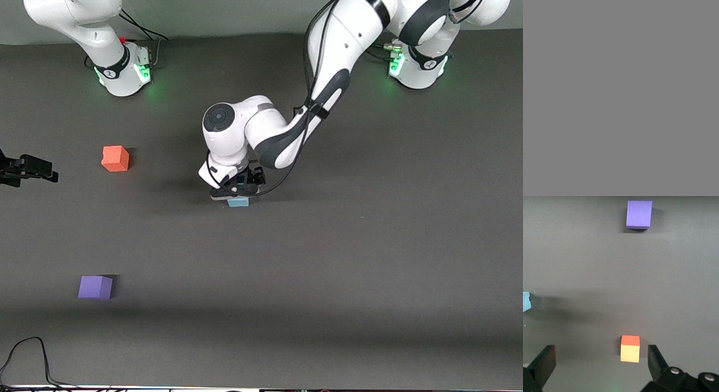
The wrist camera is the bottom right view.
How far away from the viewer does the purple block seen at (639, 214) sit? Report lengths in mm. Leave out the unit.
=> 400
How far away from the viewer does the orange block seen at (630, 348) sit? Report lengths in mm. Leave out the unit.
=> 506
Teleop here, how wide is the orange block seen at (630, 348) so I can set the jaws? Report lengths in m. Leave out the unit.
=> 0.062
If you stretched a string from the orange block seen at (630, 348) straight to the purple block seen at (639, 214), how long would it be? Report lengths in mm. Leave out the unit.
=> 393
